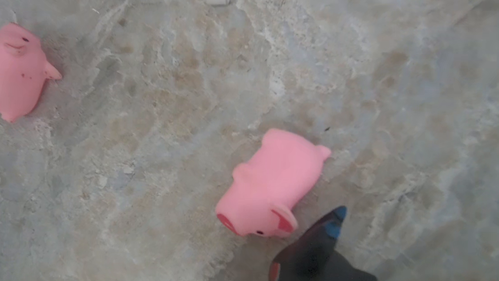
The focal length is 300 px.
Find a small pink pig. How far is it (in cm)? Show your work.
Location: (279, 175)
Endpoints: (248, 233), (294, 134)
Apparent size = sqrt((294 - 248)**2 + (233 - 134)**2) = 109 px
Real size ~ 4.1 cm
Depth = focal length * real size / apparent size = 300 * 4.1 / 109 = 11.3 cm
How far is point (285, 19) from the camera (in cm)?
15.6
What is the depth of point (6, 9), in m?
0.205
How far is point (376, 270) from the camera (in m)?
0.127
